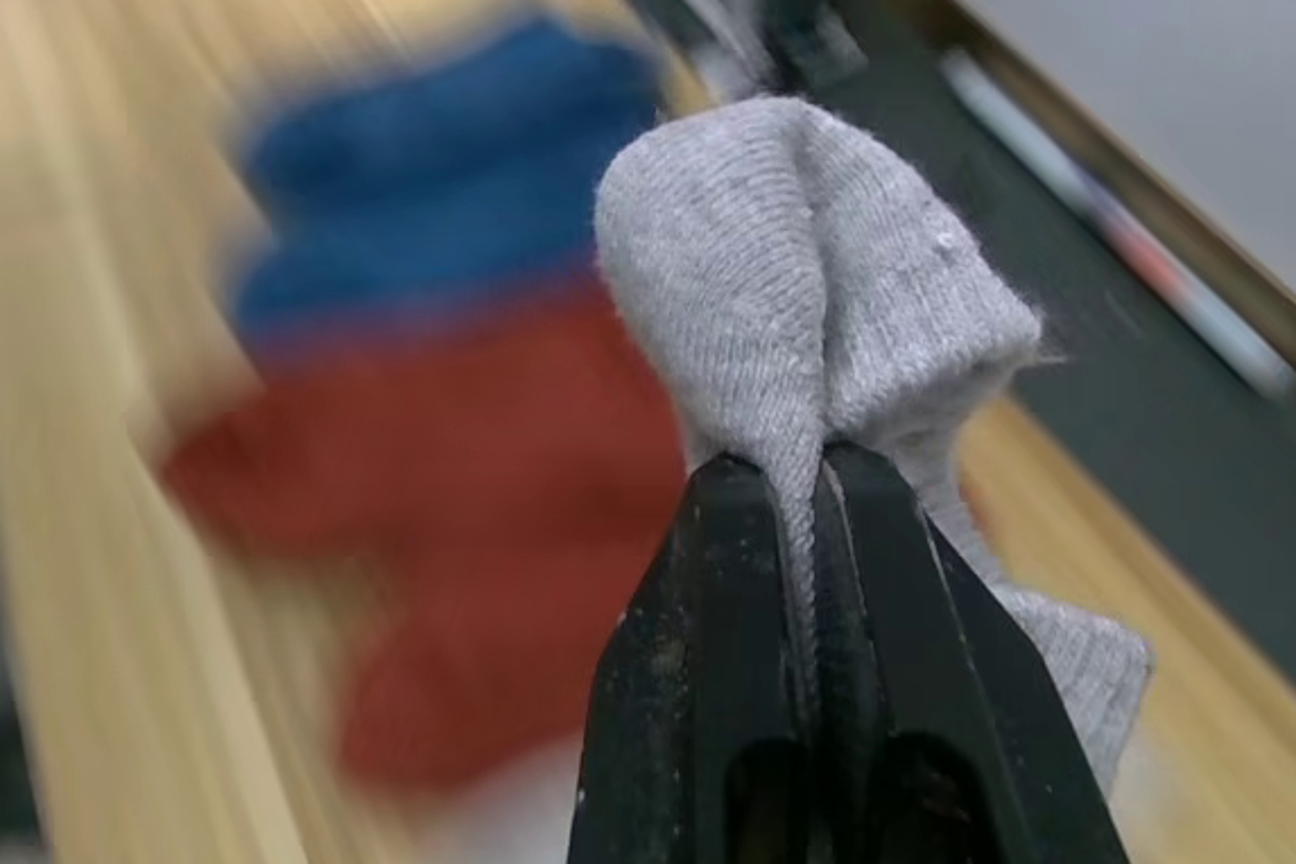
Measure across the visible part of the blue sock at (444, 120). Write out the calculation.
Real size: about 15.1 cm
Endpoints: (254, 191), (638, 48)
Size in pixels = sqrt((638 - 254)^2 + (191 - 48)^2) = 410 px
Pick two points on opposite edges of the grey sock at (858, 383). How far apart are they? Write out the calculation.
Real size: about 8.5 cm
Endpoints: (656, 130), (1129, 722)
Size in pixels = sqrt((1129 - 656)^2 + (722 - 130)^2) = 758 px
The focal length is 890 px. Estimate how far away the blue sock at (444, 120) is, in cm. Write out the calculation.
Depth = focal length * real size / size in pixels = 890 * 15.1 / 410 = 32.8 cm
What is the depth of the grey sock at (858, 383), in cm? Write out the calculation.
Depth = focal length * real size / size in pixels = 890 * 8.5 / 758 = 10.0 cm
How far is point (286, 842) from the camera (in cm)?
21.5
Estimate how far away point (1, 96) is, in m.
0.35
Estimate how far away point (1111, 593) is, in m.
0.25
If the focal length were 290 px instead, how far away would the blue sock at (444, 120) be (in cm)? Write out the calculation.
Depth = focal length * real size / size in pixels = 290 * 15.1 / 410 = 10.7 cm
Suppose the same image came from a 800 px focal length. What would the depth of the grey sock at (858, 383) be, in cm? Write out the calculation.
Depth = focal length * real size / size in pixels = 800 * 8.5 / 758 = 9.0 cm
